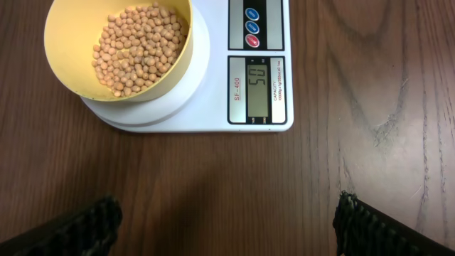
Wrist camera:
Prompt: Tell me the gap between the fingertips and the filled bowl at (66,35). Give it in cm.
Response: 19.8

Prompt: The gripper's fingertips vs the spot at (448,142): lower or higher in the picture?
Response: lower

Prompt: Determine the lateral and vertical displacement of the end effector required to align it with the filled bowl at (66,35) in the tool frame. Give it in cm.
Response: left 13.5; up 5.8

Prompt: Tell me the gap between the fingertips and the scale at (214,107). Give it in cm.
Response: 13.1

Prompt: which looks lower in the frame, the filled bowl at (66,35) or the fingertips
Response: the fingertips

